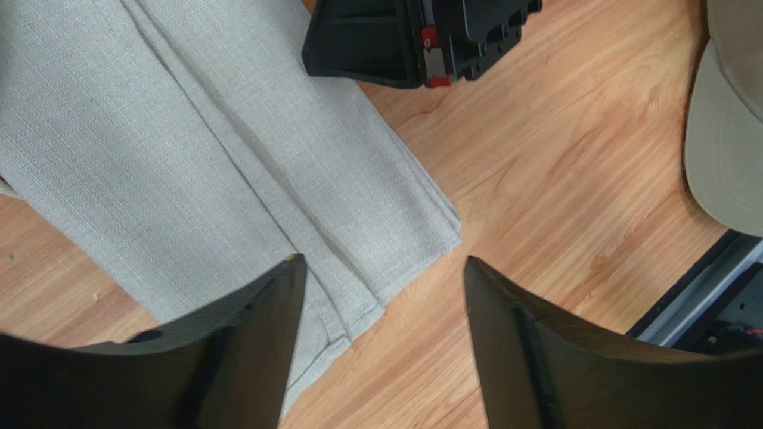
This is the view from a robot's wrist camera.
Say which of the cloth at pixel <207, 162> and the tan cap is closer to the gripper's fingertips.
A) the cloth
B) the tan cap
A) the cloth

